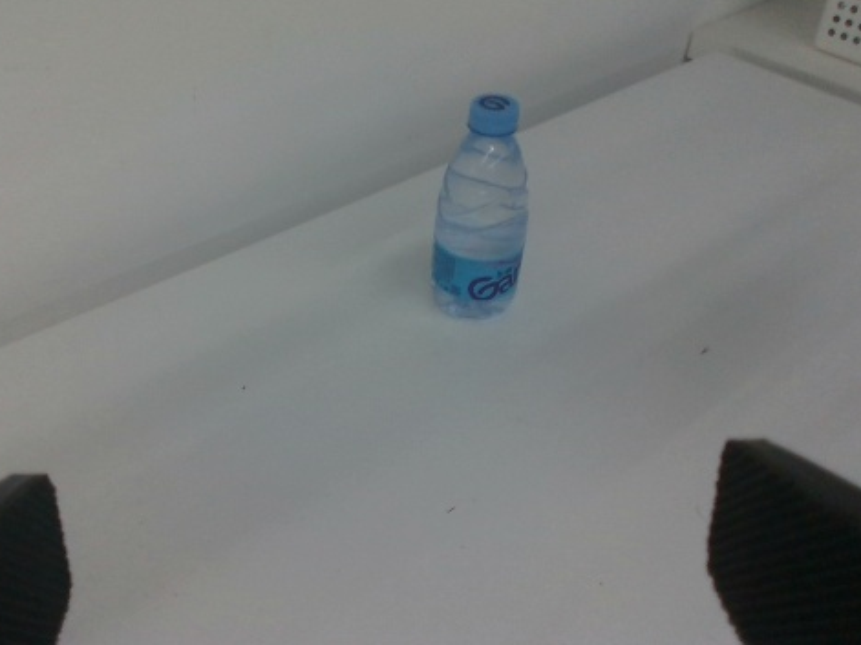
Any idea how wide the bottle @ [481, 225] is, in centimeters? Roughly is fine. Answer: 6cm.
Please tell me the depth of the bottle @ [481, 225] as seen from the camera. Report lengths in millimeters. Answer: 564mm.
